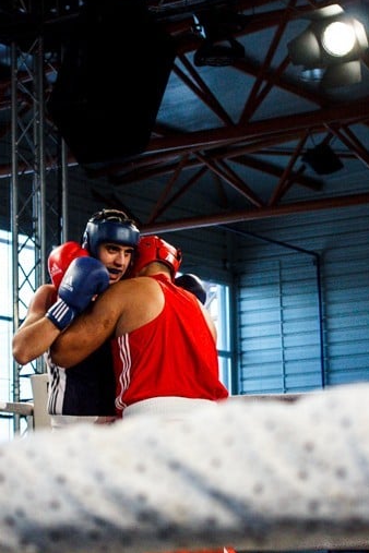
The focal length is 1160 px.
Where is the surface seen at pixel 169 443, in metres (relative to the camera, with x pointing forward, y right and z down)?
(0.49, -0.01, 0.07)

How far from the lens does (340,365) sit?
50.7 feet

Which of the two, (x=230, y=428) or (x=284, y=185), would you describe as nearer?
(x=230, y=428)

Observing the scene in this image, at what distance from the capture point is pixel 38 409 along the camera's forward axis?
147 inches

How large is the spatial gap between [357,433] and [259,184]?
590 inches

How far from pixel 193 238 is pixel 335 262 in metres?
1.95

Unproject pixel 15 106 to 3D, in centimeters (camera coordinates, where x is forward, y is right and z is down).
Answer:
(748, -108, -109)

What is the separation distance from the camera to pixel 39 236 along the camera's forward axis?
22.9 ft

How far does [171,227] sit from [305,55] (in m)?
5.06

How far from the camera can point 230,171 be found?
42.1ft

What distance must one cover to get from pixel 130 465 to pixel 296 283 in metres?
15.6

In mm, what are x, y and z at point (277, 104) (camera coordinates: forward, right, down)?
(13092, 1039, -1920)

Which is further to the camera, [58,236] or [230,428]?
[58,236]

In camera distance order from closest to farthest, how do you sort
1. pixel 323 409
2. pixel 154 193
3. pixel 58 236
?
pixel 323 409 < pixel 58 236 < pixel 154 193

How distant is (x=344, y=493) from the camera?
45 centimetres

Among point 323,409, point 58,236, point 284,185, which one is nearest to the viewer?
point 323,409

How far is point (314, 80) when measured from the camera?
9.32m

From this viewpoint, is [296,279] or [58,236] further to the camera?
[296,279]

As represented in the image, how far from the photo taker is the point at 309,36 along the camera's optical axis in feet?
28.4

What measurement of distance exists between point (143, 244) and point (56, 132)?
15.7ft

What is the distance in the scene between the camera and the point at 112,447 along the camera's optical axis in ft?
1.66

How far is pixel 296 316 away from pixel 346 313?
75 cm

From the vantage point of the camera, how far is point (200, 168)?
48.4 feet
